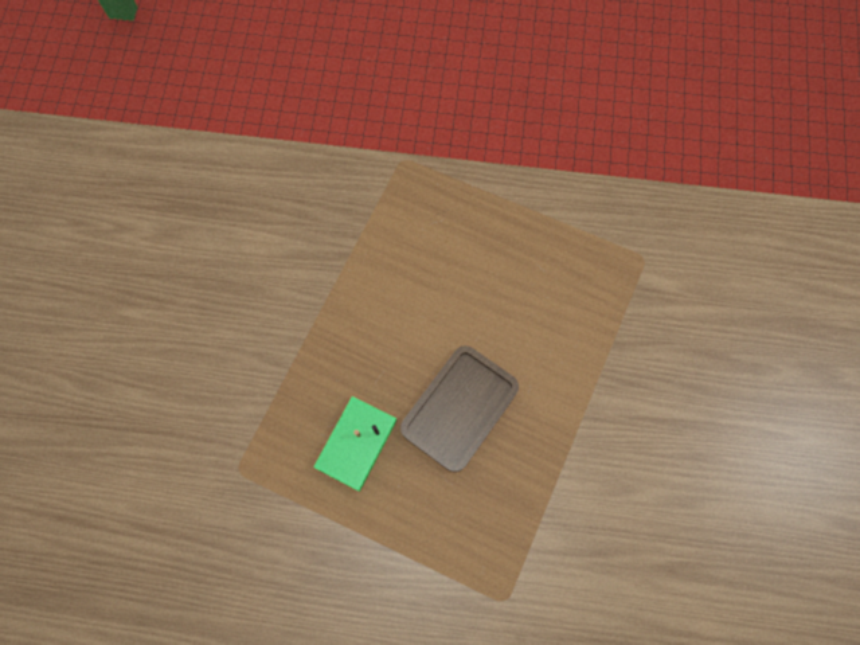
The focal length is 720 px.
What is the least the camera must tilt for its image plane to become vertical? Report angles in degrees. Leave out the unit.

73

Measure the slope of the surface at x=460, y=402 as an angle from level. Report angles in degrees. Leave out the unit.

0

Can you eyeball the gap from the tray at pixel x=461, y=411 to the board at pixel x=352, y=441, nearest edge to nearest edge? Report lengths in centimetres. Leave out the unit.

0.6

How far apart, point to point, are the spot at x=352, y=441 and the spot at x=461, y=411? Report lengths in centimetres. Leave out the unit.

9.9

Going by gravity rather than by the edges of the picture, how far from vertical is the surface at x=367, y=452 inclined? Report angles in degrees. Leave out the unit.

89

